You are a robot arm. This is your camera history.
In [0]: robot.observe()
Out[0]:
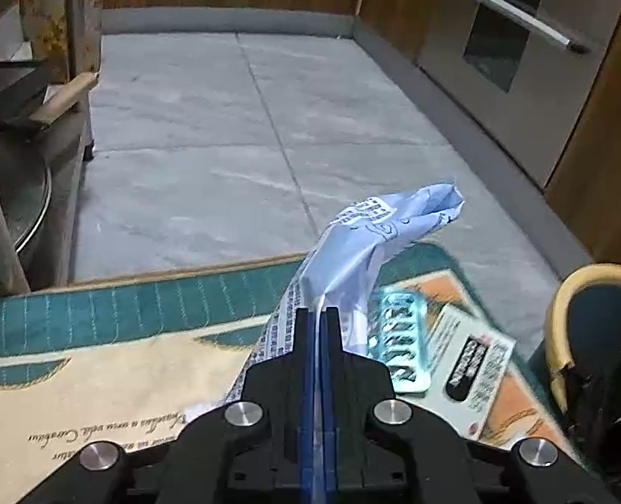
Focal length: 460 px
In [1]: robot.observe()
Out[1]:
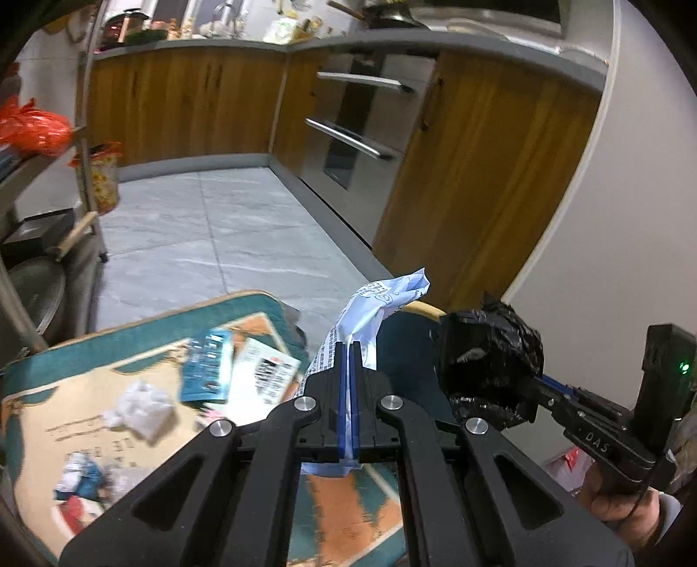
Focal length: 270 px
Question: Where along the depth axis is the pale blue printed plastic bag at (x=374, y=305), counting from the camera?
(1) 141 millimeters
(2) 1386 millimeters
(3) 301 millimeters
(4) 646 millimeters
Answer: 1

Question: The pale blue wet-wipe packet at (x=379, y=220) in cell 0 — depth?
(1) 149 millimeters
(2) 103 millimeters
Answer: 1

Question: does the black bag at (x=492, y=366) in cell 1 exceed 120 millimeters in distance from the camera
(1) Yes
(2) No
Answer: 1

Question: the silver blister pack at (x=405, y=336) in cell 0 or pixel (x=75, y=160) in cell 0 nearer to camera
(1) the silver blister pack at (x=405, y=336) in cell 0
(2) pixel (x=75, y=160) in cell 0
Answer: 1

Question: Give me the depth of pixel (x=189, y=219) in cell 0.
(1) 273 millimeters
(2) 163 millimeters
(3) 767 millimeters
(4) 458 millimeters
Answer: 3

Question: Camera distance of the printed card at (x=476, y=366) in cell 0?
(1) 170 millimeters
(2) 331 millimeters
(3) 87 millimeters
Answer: 2

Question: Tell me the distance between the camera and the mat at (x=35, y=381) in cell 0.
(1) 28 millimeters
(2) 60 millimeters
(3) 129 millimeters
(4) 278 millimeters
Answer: 4

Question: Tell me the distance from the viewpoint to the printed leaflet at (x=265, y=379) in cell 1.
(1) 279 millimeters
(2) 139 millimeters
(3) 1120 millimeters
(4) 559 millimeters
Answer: 1

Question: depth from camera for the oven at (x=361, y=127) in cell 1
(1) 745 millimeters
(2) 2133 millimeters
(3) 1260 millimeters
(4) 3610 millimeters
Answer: 1

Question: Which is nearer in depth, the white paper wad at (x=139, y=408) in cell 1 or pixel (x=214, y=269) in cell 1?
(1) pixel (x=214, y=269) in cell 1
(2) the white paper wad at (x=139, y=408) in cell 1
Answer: 2

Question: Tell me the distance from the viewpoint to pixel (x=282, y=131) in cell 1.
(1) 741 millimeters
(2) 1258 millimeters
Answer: 2

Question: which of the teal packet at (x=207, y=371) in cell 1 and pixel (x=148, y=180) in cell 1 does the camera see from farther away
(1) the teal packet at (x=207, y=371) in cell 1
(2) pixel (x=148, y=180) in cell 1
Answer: 2

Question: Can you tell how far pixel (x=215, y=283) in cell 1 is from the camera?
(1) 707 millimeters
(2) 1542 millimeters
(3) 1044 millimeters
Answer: 1

